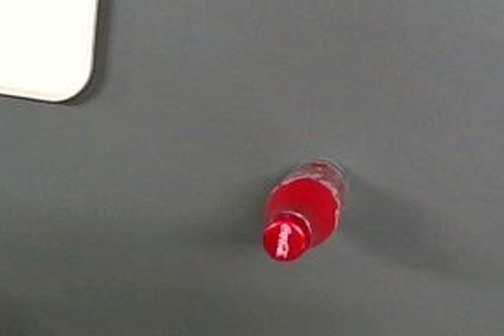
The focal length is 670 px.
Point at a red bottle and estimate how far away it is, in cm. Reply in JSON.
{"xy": [303, 203], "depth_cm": 44.7}
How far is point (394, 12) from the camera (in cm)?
56.4
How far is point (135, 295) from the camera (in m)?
0.614
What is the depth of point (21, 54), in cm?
58.7
